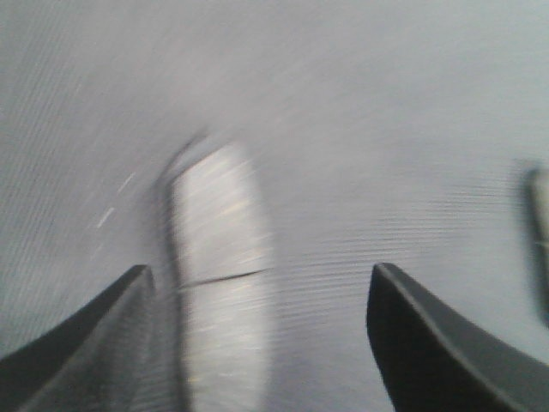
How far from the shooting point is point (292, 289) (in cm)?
18.6

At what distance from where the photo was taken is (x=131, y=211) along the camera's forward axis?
6.14 inches

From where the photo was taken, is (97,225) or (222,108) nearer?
(97,225)

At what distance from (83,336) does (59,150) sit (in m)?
0.087

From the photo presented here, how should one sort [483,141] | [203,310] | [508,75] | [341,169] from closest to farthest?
[203,310] → [341,169] → [483,141] → [508,75]

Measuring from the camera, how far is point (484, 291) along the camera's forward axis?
0.251m

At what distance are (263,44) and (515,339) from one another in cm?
22.9

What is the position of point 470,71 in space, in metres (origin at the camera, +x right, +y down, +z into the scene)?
(0.137, -0.077, 0.283)

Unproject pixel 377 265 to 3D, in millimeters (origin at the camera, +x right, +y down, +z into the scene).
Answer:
(31, 21, 116)

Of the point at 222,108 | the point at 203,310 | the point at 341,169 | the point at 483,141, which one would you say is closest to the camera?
the point at 203,310

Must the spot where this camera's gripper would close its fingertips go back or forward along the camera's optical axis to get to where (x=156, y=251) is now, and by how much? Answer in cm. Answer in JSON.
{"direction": "forward", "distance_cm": 3.7}

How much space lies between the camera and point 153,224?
0.159m

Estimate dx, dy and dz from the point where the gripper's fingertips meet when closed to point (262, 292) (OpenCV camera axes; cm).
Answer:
(-0.1, 1.4, 5.8)

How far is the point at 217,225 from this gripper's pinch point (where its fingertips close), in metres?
0.056

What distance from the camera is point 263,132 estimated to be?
191 mm

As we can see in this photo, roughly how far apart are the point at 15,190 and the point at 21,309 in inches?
1.51

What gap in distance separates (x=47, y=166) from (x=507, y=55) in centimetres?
31.4

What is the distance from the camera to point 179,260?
0.161m

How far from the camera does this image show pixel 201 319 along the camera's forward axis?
161mm

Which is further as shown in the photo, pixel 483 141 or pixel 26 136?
pixel 483 141

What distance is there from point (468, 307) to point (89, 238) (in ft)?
0.679

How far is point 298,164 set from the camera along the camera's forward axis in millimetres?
199

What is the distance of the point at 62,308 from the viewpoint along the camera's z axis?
0.463ft

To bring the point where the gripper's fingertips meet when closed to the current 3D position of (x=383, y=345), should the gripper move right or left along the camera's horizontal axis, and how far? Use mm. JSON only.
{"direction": "right", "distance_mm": 30}

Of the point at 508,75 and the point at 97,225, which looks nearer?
the point at 97,225

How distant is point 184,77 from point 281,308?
10.6 centimetres

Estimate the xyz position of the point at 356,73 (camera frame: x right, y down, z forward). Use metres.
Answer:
(0.050, -0.062, 0.228)
